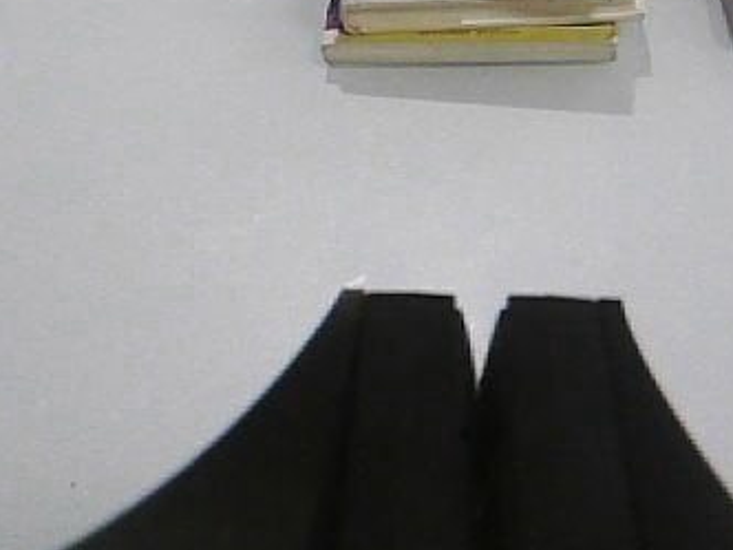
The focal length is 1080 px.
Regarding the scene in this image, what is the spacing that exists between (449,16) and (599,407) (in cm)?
46.9

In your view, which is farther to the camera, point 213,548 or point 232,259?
point 232,259

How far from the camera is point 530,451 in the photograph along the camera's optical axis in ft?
0.29

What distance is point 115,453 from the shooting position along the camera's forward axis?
0.44 metres

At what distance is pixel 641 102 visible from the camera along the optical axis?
1.717 feet

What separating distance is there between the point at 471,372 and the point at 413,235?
383 millimetres

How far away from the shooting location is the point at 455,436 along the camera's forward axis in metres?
0.09

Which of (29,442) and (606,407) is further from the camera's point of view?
(29,442)

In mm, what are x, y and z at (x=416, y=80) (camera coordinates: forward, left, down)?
(553, -25, -100)

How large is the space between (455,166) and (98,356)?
0.18m

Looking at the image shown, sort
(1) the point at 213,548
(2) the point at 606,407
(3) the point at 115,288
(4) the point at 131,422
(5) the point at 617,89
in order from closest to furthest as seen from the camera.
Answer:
(1) the point at 213,548
(2) the point at 606,407
(4) the point at 131,422
(3) the point at 115,288
(5) the point at 617,89

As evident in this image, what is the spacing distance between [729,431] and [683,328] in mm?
49

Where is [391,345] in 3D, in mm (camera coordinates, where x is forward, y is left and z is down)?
(105, -2, 7)

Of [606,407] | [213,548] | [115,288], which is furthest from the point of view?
[115,288]

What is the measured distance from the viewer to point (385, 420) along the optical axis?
0.09 metres

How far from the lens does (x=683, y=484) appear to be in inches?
3.35

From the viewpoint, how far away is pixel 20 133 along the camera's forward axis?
0.56m

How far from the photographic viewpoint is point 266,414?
9.1 centimetres

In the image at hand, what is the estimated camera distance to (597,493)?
0.08 meters

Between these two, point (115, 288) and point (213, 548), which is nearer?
point (213, 548)

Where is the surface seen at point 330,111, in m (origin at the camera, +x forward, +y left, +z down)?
(0.546, 0.019, -0.082)

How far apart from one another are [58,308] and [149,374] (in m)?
0.06

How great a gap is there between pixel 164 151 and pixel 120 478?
174 millimetres
